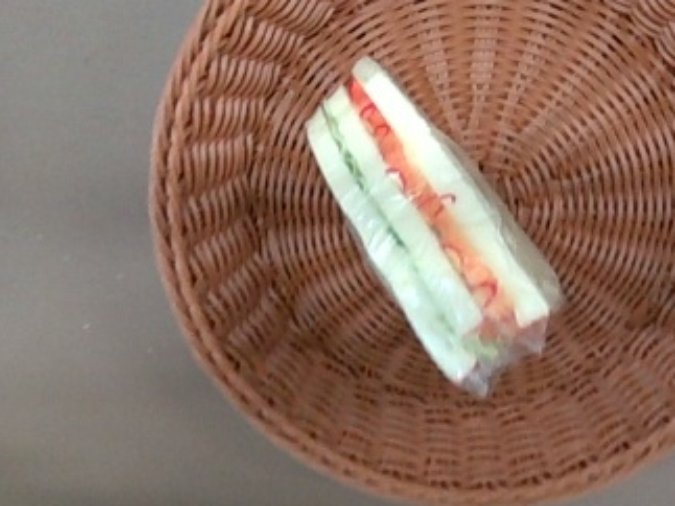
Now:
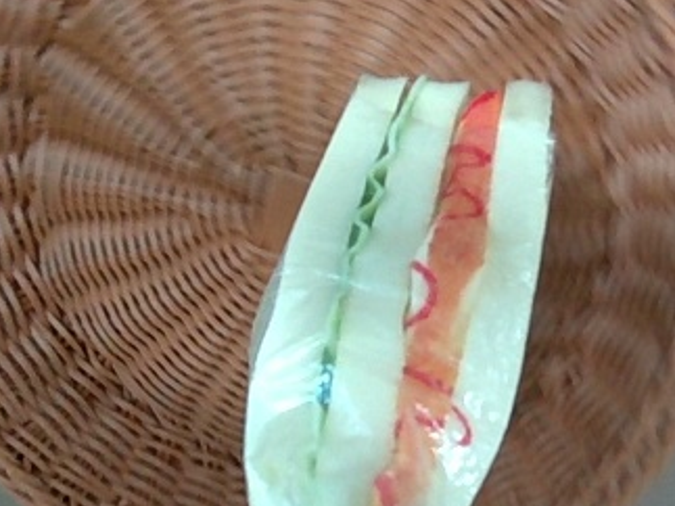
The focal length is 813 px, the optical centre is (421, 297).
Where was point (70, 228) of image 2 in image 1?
[313, 288]
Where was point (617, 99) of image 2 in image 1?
[665, 26]
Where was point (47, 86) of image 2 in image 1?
[263, 196]
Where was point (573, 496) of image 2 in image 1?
out of view
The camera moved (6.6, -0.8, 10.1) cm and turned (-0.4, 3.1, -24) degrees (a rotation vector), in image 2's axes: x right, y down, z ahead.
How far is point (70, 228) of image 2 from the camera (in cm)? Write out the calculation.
Match in image 1: (313, 288)
Lens distortion: small
Corrected for the turn = (313, 288) rotated by (0.4, -3.1, 24) degrees = (283, 230)
Shift in x = 283 − 70 = 213 px
Pixels from centre = 283 − 421 = -138 px
Depth = (focal length × move right − pixels from centre × move ahead) ÷ shift = (813 × 6.6 − (-138) × 10.1) ÷ 213 = (5365.8 − (-1393.8)) ÷ 213 = 6759.6 ÷ 213 = 31.7 cm
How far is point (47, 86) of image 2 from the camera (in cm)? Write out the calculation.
Match in image 1: (263, 196)
Lens distortion: small
Corrected for the turn = (263, 196) rotated by (0.4, -3.1, 24) degrees = (275, 124)
Shift in x = 275 − 47 = 228 px
Pixels from centre = 275 − 421 = -146 px
Depth = (focal length × move right − pixels from centre × move ahead) ÷ shift = (813 × 6.6 − (-146) × 10.1) ÷ 228 = (5365.8 − (-1474.6)) ÷ 228 = 6840.4 ÷ 228 = 30.0 cm
